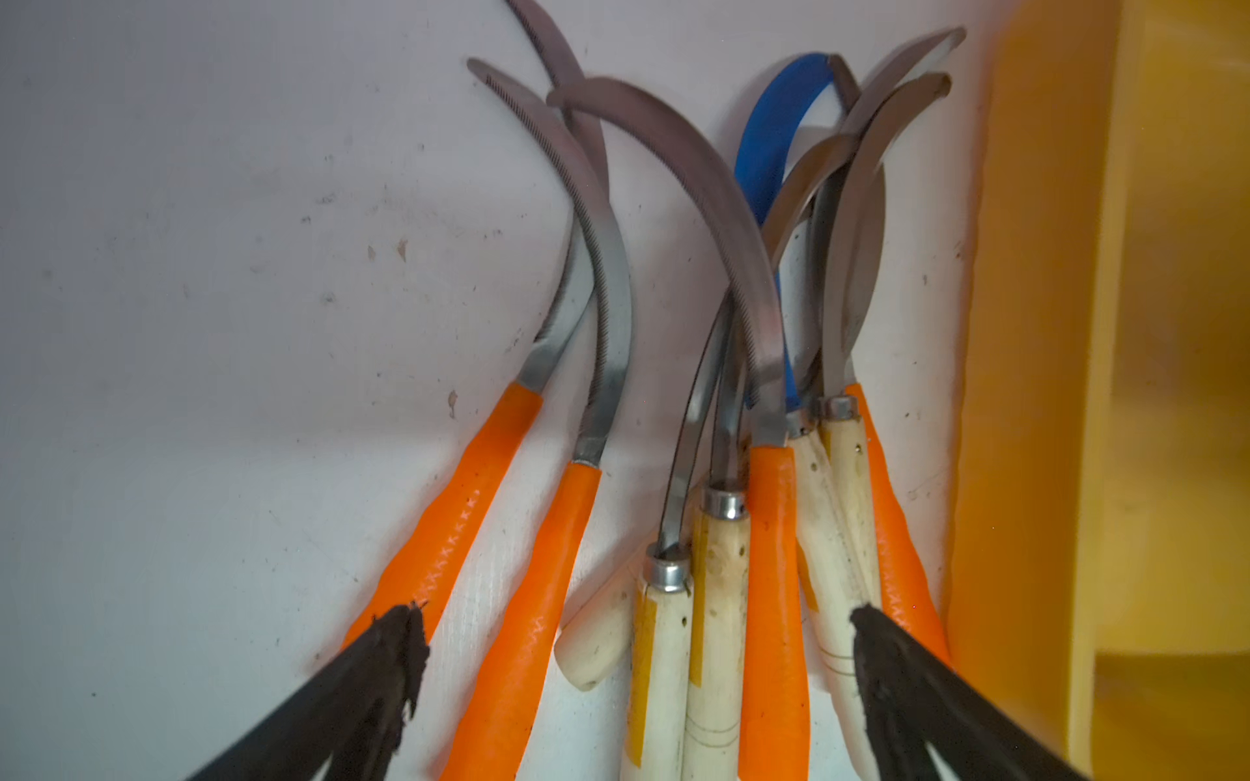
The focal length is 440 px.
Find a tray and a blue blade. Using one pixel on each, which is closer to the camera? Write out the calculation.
Tray: at (1023, 521), depth ~ 16.5 cm
Blue blade: at (779, 122), depth ~ 19.2 cm
Comparison: 16.5 < 19.2
Closer: tray
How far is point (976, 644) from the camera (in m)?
0.184
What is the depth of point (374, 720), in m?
0.083
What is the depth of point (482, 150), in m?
0.187
